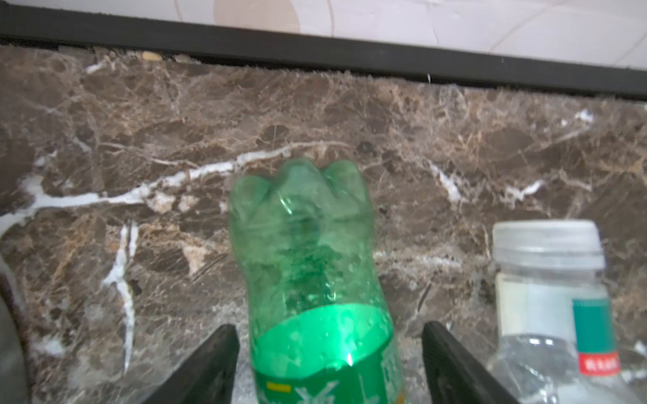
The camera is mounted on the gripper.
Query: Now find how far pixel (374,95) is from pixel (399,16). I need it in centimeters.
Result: About 6 centimeters
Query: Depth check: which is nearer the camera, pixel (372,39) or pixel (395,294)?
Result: Pixel (395,294)
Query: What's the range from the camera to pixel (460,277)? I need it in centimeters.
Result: About 15 centimeters
